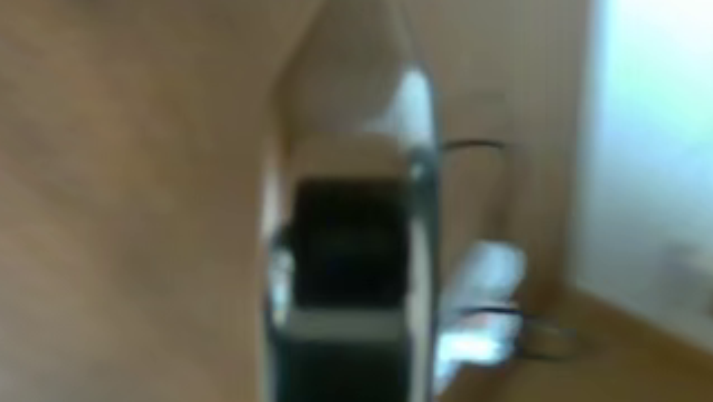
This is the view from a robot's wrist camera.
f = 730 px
farther one between the surface at (526,342) and the surface at (144,21) = The surface at (526,342).
farther one between the surface at (602,215) and the surface at (170,155) = The surface at (602,215).
farther one between the surface at (647,371) and the surface at (70,378) = The surface at (647,371).
sensor-to-surface at (177,300) distance = 35.4 centimeters.
d(the surface at (70,378), the surface at (647,371)) = 89.2 centimeters.
